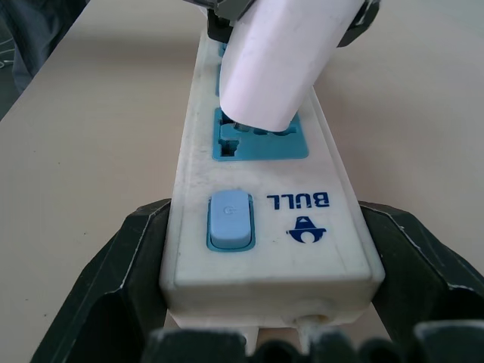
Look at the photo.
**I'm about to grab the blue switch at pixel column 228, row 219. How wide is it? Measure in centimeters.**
approx. 1.2 centimeters

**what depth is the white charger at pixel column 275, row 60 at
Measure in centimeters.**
approx. 7.6 centimeters

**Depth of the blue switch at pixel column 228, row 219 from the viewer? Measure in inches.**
approx. 3.1 inches

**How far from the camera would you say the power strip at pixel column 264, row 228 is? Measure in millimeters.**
approx. 80 millimeters

